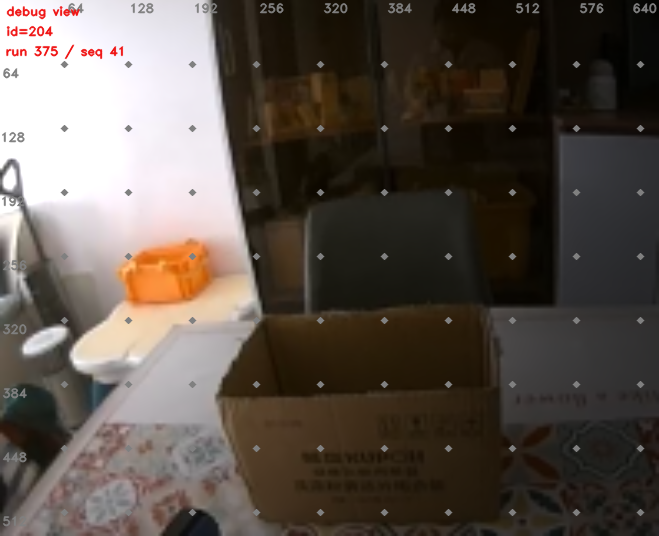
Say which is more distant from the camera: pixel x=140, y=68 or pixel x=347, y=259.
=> Pixel x=140, y=68.
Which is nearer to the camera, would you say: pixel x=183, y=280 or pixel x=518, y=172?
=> Pixel x=518, y=172.
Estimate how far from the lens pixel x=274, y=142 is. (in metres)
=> About 1.45 meters.
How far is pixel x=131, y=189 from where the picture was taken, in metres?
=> About 1.95 meters.
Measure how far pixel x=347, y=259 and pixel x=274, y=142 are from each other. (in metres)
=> About 0.47 meters.
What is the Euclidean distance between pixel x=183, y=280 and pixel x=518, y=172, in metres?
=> About 1.10 meters.
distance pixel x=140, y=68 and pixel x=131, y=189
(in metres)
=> About 0.45 meters.
